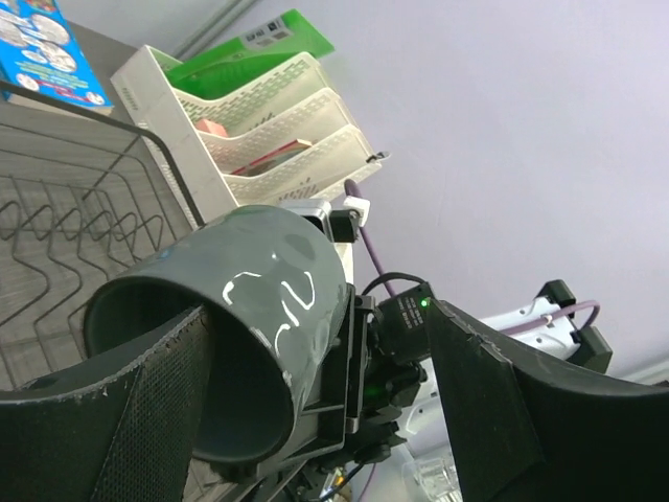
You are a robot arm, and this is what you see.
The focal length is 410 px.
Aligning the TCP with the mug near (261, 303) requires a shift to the left.
